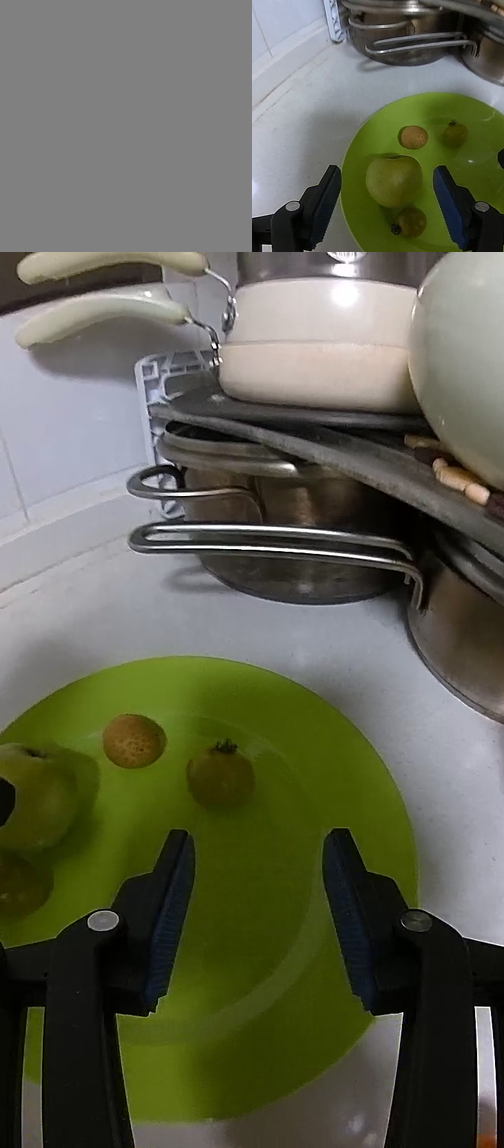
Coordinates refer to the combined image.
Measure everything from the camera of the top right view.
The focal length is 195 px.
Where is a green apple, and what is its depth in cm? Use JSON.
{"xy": [393, 180], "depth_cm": 14.8}
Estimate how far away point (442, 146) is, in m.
0.212
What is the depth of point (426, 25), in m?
0.243
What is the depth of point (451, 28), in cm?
26.7
